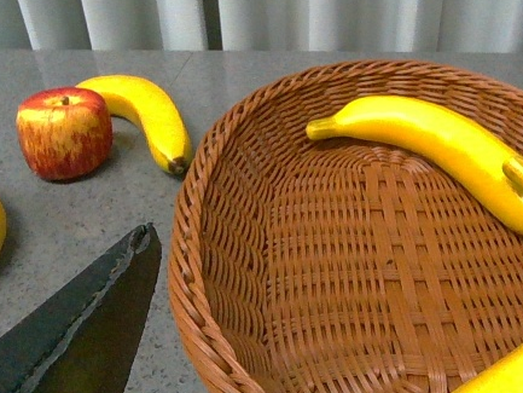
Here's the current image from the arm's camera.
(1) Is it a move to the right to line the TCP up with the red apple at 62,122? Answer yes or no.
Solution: No.
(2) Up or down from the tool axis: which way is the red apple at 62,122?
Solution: down
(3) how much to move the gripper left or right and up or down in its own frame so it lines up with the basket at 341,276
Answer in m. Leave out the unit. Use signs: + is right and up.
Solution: 0.015, -0.144
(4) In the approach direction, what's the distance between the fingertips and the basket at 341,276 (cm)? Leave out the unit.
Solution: 12.1
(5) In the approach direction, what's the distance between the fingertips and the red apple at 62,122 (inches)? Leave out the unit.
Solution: 9.1
